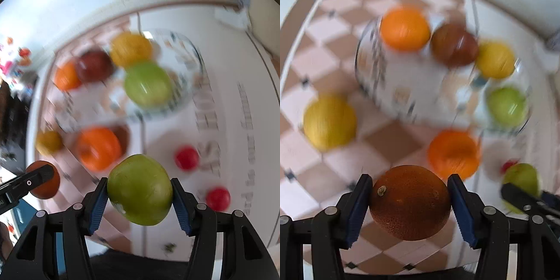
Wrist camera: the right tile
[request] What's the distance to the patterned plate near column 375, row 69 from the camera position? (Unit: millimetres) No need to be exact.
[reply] 187 mm
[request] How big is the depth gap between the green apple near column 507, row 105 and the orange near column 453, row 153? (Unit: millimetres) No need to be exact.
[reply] 28 mm
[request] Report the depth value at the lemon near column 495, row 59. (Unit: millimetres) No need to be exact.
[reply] 189 mm
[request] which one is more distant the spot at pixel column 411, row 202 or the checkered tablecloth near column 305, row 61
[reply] the checkered tablecloth near column 305, row 61
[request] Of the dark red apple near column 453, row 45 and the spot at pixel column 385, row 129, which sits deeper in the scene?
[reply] the spot at pixel column 385, row 129
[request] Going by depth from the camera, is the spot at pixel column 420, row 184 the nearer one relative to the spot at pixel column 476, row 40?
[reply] yes
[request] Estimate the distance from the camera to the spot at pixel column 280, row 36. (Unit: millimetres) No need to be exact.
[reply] 157 mm
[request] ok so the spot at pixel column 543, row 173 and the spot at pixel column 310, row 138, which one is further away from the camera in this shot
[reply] the spot at pixel column 543, row 173
